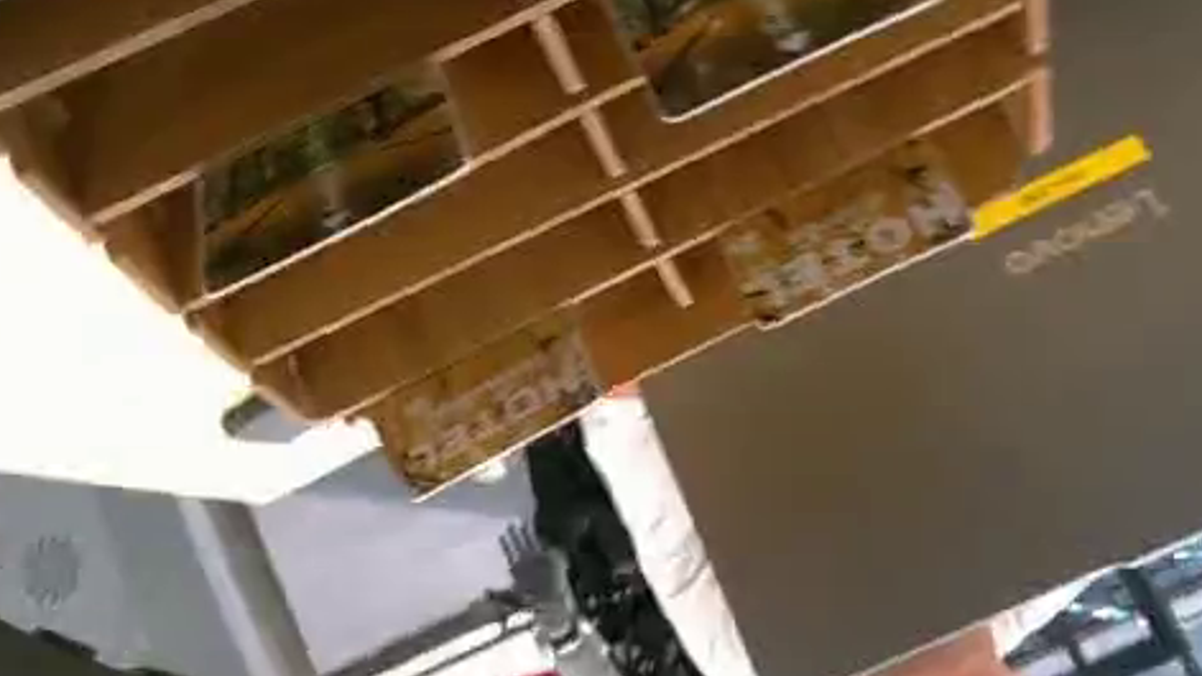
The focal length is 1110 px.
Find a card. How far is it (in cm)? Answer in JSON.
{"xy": [312, 182], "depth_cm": 20.4}
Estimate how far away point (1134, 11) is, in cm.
44.9
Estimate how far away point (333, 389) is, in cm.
28.6
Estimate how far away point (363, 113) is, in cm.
21.1
